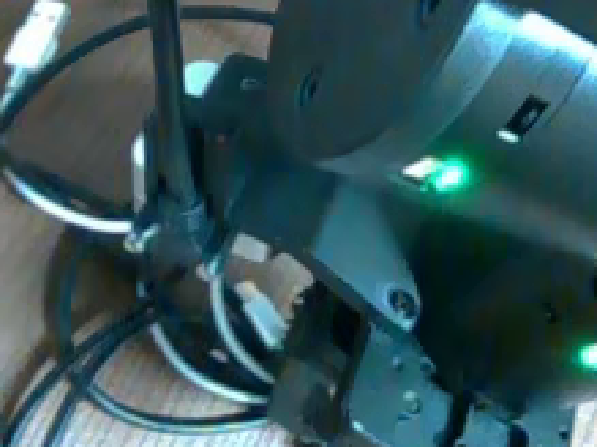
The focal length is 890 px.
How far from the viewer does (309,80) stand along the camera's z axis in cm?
13.7

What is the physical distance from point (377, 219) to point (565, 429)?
0.074 metres

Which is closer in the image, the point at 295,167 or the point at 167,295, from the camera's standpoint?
the point at 295,167

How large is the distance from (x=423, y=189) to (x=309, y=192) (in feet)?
0.243

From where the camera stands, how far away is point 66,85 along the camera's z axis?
0.302 metres

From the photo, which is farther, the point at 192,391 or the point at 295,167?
the point at 192,391

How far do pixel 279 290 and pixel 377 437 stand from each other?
0.436ft

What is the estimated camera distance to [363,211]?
0.649 feet

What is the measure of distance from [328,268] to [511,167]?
0.255 feet

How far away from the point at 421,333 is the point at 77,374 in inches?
4.59

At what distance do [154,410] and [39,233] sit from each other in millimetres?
68

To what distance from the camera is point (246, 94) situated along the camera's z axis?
21.8 centimetres

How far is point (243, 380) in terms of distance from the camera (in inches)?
11.54

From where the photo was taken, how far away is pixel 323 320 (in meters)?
0.225

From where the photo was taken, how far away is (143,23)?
0.320 metres

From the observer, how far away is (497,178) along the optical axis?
4.78 inches

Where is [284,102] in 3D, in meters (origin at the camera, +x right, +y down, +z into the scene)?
(-0.002, -0.020, 0.143)

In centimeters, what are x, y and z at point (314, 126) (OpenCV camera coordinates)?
(0.2, -1.4, 13.3)

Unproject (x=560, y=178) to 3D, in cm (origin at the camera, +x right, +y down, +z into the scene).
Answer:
(3.5, -0.6, 12.1)

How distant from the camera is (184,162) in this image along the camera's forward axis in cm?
20.3
